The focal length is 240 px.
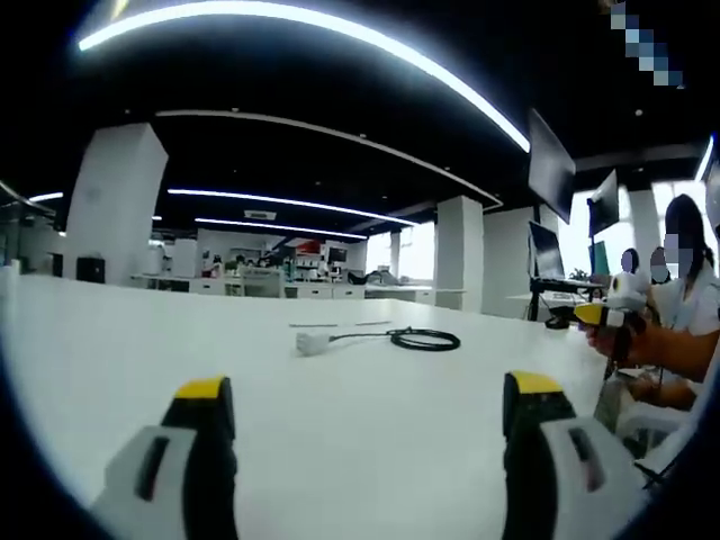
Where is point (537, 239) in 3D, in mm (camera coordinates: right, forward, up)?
(708, 776, 121)

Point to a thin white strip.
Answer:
[338,325]

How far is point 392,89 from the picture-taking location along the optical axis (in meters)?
2.003

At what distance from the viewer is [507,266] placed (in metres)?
4.554

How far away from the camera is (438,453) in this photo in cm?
13.4

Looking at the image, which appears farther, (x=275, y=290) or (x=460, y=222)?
(x=460, y=222)

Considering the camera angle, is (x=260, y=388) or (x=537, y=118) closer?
(x=260, y=388)

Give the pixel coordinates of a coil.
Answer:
[424,339]

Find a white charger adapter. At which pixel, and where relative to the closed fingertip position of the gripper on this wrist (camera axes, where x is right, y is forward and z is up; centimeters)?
(312, 342), offset (-8.1, 23.6, -6.8)

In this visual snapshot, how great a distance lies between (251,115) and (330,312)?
8.527ft

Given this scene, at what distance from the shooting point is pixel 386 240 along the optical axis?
6.130 m

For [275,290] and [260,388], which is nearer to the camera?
[260,388]

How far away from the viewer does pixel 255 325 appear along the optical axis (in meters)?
0.526

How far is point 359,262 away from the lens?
633.9 centimetres

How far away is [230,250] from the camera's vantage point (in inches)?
217.45

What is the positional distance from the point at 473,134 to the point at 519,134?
0.747 metres

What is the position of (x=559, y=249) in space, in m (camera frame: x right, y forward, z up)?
(0.974, 0.879, 0.097)

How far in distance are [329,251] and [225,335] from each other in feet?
17.768

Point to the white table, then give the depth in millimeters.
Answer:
(338, 416), 192 millimeters

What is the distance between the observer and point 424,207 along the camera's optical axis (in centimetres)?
529.5

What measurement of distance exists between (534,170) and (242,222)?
244.37 inches
